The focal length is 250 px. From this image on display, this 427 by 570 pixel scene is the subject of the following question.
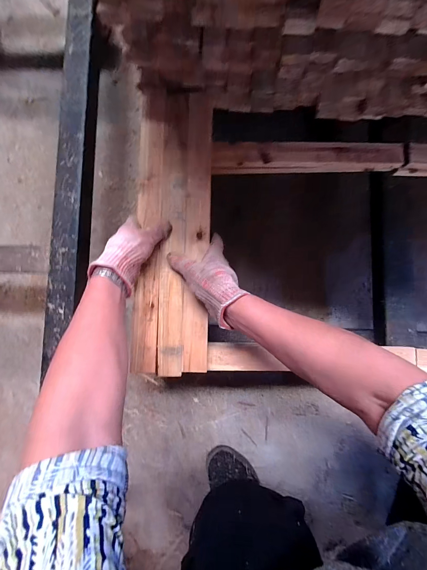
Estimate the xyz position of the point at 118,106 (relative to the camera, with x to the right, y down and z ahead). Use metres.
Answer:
(-0.248, -0.468, 0.650)

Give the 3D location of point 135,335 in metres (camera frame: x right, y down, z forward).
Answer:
(-0.129, 0.082, 0.407)

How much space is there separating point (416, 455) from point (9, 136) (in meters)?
0.976

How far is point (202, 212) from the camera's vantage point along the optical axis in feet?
1.398

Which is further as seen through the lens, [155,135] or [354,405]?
[155,135]

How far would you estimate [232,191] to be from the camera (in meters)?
0.574

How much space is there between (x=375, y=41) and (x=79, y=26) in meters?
0.542

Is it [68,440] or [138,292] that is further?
[138,292]

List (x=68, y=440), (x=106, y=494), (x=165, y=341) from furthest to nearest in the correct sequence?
(x=165, y=341), (x=68, y=440), (x=106, y=494)

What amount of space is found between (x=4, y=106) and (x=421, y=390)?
1.008 m

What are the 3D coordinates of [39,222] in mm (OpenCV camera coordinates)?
(-440, -159, 627)

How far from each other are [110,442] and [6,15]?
1.088 m

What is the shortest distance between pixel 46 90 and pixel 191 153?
0.531 m

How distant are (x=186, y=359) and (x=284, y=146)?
1.411 feet

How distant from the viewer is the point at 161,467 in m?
0.559

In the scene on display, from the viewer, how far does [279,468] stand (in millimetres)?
558

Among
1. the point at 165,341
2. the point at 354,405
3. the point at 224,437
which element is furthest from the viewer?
the point at 224,437

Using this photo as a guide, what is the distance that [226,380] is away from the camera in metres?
0.577

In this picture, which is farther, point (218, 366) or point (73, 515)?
point (218, 366)

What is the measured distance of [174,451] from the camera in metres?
0.563

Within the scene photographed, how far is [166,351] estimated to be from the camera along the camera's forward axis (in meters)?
0.402

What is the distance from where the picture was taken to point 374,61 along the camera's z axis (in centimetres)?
38.2

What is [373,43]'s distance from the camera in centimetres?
37.4
